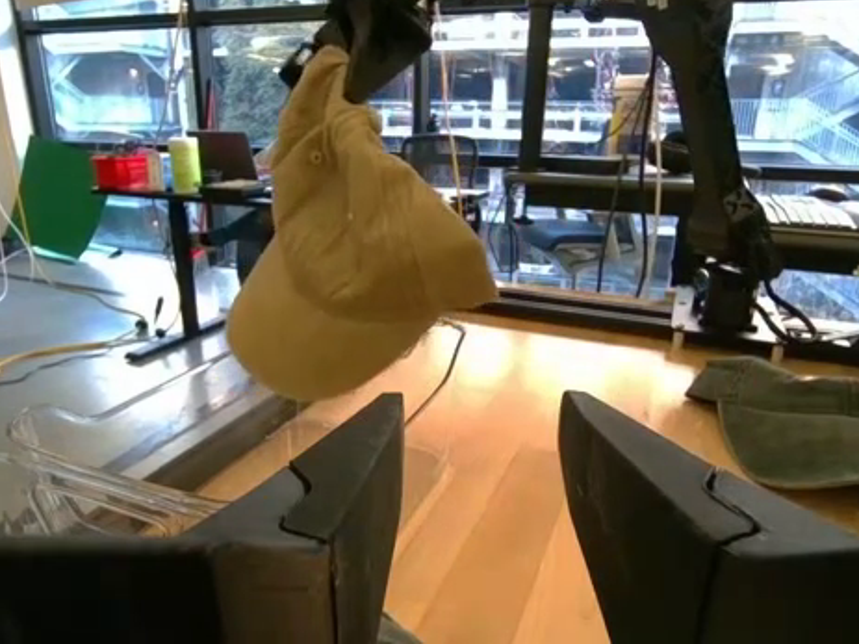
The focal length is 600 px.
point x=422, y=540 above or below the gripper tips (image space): below
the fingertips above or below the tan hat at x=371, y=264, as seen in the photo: below
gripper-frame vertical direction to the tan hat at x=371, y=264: down
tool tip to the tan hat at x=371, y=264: 253 mm
